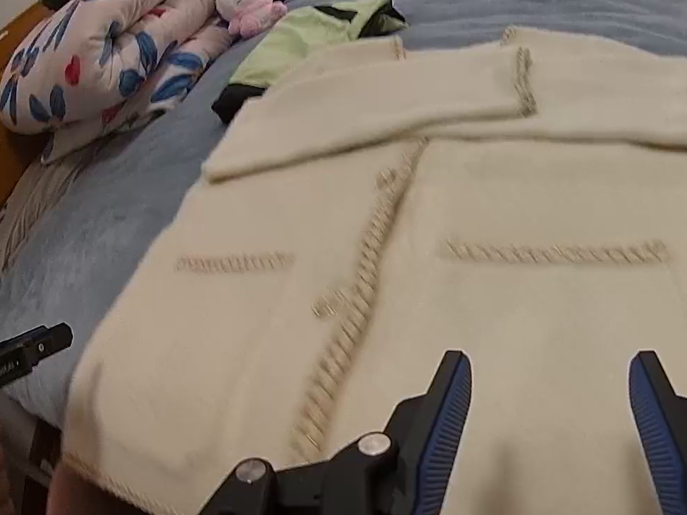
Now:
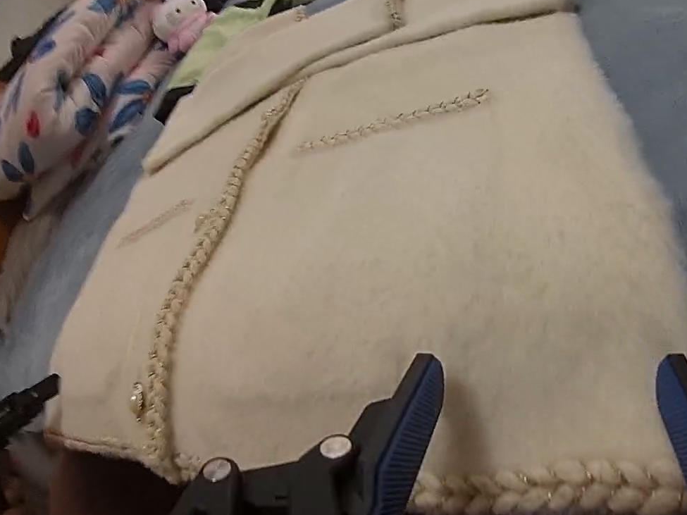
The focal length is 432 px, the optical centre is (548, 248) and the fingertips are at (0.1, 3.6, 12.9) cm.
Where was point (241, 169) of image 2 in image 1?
[373, 250]
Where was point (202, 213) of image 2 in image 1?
[324, 292]
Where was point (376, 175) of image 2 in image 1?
[570, 324]
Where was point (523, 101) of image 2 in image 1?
out of view
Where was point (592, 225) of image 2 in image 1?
out of view
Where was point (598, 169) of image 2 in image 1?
out of view
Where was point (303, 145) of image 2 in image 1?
[455, 245]
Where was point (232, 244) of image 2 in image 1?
[382, 354]
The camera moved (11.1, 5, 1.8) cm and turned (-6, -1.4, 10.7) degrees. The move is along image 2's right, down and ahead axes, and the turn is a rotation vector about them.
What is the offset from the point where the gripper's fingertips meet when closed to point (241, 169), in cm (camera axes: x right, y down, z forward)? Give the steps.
Same point in image 1: (373, 250)
Lens distortion: too large to triangulate
Depth ≈ 24.6 cm
Right of the camera ≈ -21.9 cm
Down from the camera ≈ -5.6 cm
From the fingertips = (right, down, depth) - fingertips = (-21.9, -5.6, 24.6) - (0.1, 3.6, 12.9) = (-22.0, -9.2, 11.7) cm
Is that point where the fingertips would close? no
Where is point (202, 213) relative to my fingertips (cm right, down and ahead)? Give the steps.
Same point in image 1: (324, 292)
Lens distortion: too large to triangulate
Depth ≈ 22.7 cm
Right of the camera ≈ -24.0 cm
Down from the camera ≈ -2.4 cm
From the fingertips = (right, down, depth) - fingertips = (-24.0, -2.4, 22.7) - (0.1, 3.6, 12.9) = (-24.1, -6.0, 9.8) cm
Is that point where the fingertips would close? no
